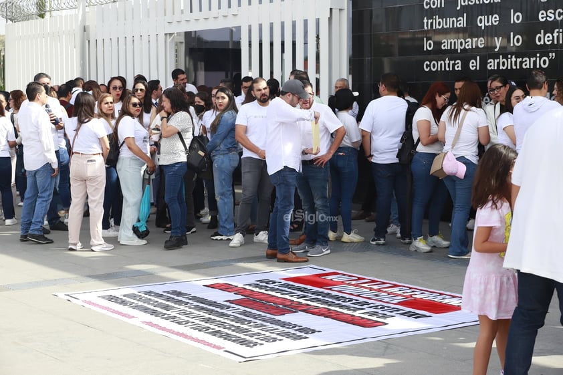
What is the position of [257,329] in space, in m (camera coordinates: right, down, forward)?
(-0.17, 0.99, 6.30)

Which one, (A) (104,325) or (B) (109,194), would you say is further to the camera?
(B) (109,194)

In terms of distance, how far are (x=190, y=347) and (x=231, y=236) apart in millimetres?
4595

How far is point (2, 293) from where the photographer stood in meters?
7.65

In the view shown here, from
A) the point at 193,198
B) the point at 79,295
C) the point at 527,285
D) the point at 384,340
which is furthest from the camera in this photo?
the point at 193,198

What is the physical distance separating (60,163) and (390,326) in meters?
6.45

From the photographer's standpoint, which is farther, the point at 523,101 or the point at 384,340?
the point at 523,101

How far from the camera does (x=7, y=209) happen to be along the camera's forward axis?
39.1 feet

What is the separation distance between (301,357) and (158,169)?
6.29 meters

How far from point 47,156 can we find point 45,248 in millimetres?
1059

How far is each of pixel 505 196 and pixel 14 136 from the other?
834 centimetres

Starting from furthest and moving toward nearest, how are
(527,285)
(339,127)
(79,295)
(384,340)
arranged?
(339,127), (79,295), (384,340), (527,285)

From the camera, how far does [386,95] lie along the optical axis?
992 centimetres

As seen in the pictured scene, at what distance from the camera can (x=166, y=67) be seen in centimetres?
1628

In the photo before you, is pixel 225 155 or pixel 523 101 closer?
pixel 523 101

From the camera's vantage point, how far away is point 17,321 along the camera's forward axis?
660 cm

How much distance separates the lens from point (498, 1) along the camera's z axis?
35.7 ft

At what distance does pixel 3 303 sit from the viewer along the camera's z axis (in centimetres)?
723

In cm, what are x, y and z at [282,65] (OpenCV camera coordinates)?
(2, -185, 1356)

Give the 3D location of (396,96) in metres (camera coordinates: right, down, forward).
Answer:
(1.27, -1.00, 9.93)

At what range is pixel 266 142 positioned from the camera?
905 centimetres

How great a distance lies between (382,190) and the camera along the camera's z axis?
990 cm

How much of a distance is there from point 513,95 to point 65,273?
15.7ft
